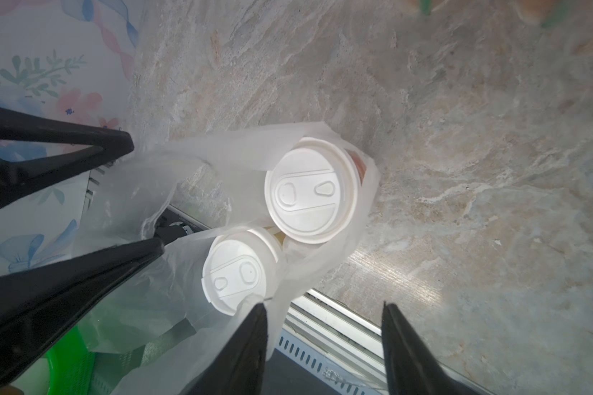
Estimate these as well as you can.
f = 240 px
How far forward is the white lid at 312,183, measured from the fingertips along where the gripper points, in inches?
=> ~4.6 inches
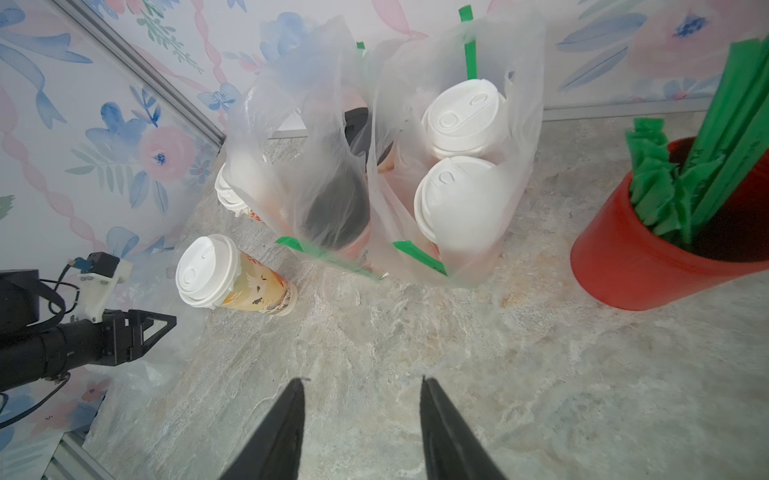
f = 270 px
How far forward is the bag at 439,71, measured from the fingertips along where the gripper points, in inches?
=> ~9.8 inches
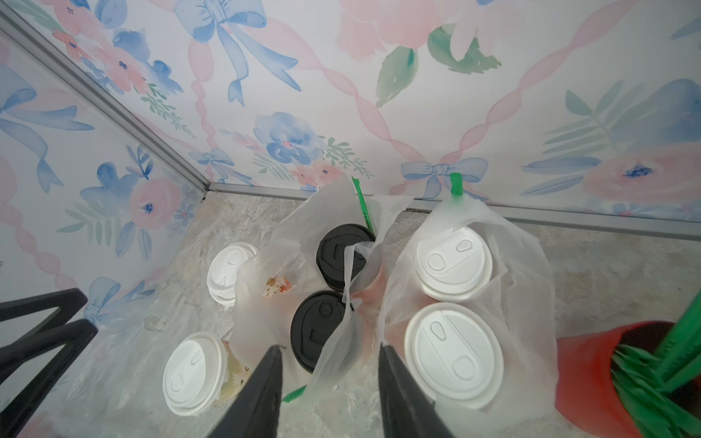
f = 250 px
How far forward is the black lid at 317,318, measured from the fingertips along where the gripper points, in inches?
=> ~5.8 inches
